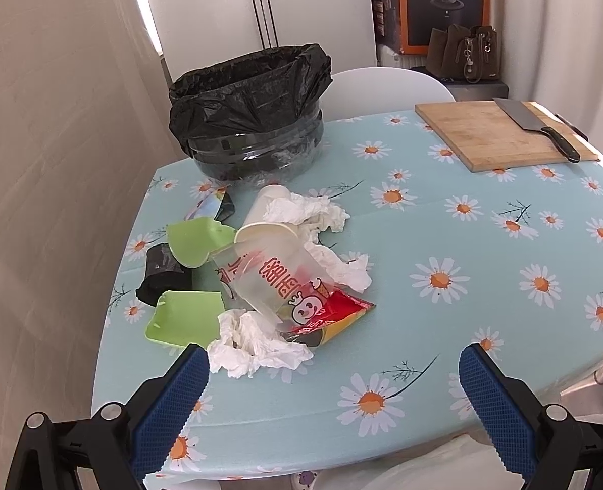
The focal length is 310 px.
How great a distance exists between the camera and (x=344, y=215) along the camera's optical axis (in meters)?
0.40

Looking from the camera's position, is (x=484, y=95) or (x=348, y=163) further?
(x=484, y=95)

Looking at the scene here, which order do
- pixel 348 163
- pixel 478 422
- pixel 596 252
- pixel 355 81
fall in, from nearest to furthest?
1. pixel 478 422
2. pixel 596 252
3. pixel 348 163
4. pixel 355 81

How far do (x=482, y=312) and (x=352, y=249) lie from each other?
0.17m

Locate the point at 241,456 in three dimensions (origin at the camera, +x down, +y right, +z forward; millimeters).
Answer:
(195, -61, 238)

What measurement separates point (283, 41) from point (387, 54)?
19.14 inches

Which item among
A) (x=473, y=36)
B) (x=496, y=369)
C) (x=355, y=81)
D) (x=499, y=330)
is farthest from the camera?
(x=473, y=36)

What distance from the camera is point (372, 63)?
1340 millimetres

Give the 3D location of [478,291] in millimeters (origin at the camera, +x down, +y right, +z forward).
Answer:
(50, 195, 303)

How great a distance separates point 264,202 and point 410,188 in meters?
0.22

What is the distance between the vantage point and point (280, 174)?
0.48 metres

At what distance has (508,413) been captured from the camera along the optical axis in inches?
2.50

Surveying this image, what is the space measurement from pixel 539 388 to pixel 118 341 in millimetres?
499

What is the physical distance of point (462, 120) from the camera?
530 mm

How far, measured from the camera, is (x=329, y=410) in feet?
0.84

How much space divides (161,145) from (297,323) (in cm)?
108.6

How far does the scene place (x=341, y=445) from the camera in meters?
0.23

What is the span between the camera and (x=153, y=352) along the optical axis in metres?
0.33

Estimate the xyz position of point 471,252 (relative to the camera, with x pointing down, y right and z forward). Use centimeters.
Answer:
(0.8, 20.7, 34.0)

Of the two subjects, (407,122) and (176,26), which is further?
(176,26)

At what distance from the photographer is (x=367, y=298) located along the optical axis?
1.078 feet

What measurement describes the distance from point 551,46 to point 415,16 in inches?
21.67
